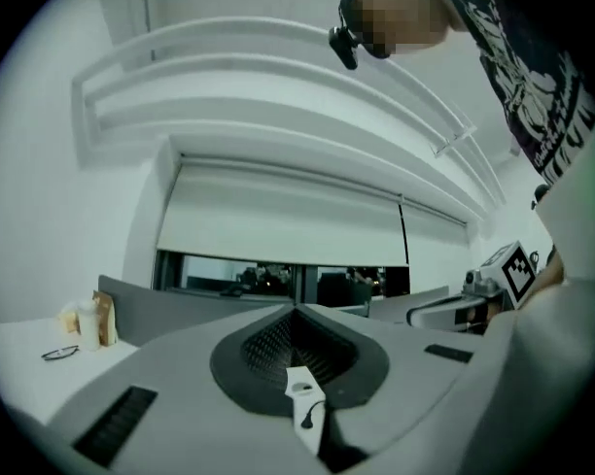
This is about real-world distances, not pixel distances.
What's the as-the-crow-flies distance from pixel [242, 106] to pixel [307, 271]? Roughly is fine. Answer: About 104 centimetres
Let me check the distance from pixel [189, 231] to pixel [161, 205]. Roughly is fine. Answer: About 24 centimetres
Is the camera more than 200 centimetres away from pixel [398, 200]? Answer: No
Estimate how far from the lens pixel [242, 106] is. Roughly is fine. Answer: About 63 centimetres
